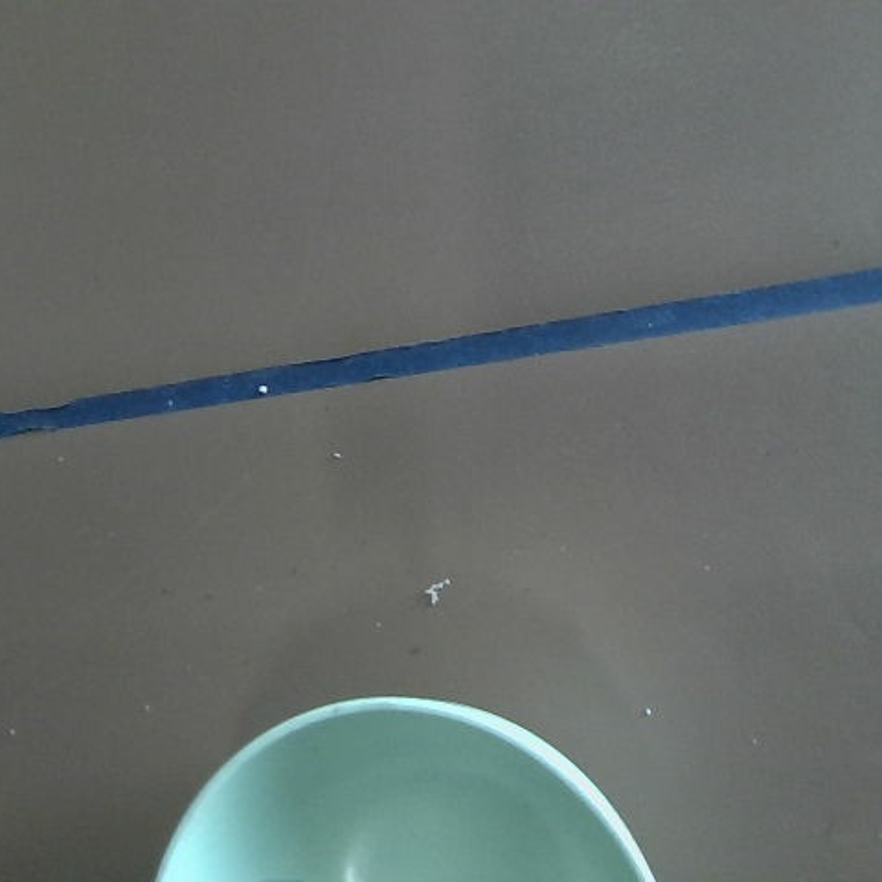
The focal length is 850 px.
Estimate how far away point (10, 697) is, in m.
0.299
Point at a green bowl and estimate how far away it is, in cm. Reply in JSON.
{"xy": [366, 789], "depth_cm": 25.4}
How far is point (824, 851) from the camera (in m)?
0.238
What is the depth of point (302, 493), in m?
0.282
